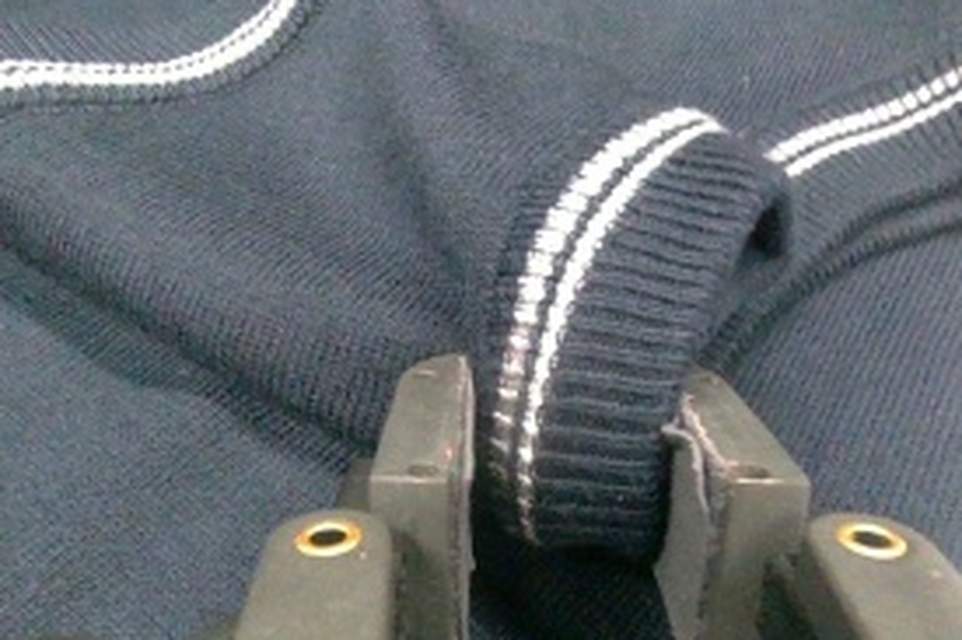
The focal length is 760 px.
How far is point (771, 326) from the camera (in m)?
0.122
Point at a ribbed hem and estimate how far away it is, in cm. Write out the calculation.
Pixel: (575, 452)
Endpoints: (534, 539), (671, 131)
Size in pixels = √((671 − 534)² + (539 − 131)²) = 430 px
Physical size ≈ 5.5 cm
Depth = focal length × physical size / size in pixels = 760 × 5.5 / 430 = 9.7 cm
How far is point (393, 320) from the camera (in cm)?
12.1
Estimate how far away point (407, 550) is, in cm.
7.6
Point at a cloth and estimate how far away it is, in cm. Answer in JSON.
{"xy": [145, 204], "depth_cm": 14.1}
